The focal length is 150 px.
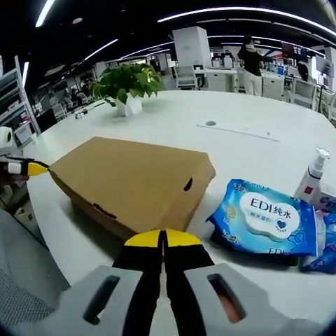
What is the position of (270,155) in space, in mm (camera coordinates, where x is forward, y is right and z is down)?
(324, 274, -33)

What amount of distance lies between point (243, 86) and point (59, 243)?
315.8cm

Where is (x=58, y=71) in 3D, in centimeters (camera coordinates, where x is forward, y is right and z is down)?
(371.7, -435.3, -385.8)

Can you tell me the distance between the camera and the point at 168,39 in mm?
4203

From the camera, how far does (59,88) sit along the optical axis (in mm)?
4150

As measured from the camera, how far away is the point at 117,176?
195 millimetres

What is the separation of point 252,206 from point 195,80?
3.262 meters

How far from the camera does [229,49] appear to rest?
409.2 centimetres

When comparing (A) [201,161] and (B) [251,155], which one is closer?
(A) [201,161]

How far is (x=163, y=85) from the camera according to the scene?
14.380ft

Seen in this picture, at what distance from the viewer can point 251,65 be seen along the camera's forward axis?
1.713 metres

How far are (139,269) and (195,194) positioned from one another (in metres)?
0.133

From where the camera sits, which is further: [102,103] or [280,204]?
[102,103]

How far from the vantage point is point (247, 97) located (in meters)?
0.748

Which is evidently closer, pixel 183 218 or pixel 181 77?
pixel 183 218

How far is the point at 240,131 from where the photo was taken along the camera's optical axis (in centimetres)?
43.5

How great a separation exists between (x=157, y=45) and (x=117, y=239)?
668.3 cm
